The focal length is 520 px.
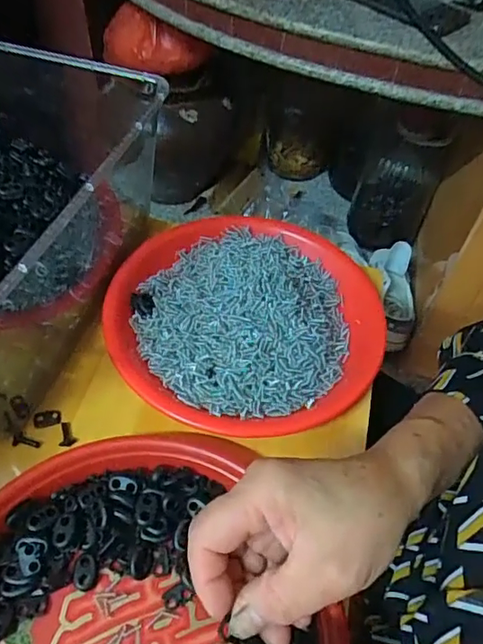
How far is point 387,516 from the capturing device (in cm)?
23.1

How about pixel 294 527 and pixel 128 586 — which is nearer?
pixel 294 527

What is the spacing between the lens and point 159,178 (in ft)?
3.732

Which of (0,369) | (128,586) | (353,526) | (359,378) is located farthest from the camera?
(359,378)

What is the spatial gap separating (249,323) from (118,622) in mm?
221

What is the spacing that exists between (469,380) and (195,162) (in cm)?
94.7

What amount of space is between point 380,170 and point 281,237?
664mm

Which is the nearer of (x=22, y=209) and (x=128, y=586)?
(x=128, y=586)

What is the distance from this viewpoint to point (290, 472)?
236 mm

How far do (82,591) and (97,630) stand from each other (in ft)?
0.079

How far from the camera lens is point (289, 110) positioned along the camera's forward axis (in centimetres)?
119.7

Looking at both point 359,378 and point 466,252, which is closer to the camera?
point 359,378

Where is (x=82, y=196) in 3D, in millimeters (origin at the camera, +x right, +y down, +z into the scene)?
(-99, -78, 324)

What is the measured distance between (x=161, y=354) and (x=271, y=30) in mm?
492

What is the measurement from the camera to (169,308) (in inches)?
17.01

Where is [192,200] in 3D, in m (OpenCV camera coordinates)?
(-0.117, -0.288, 1.228)

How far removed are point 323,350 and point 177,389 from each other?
0.401 feet

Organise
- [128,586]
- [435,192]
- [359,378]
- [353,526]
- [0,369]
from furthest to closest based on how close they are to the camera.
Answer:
[435,192] → [359,378] → [0,369] → [128,586] → [353,526]

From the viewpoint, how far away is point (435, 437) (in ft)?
0.911

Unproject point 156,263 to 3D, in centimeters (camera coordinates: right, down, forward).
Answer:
(-7.8, -5.4, 47.6)

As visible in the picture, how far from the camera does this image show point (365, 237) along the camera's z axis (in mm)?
1185

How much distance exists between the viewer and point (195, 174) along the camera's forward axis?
1.183m

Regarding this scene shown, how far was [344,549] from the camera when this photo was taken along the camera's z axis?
22.1cm
